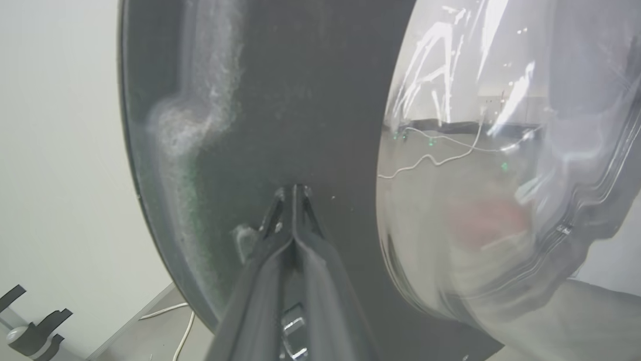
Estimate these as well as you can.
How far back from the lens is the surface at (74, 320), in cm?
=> Close to 45.3 centimetres.
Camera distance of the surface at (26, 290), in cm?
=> Roughly 40.3 centimetres from the viewpoint.
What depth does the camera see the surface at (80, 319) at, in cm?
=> It's 46.2 centimetres away.
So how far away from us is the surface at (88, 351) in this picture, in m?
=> Approximately 0.481 metres.
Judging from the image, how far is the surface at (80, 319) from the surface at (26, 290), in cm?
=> Around 9.9 centimetres, point to point.
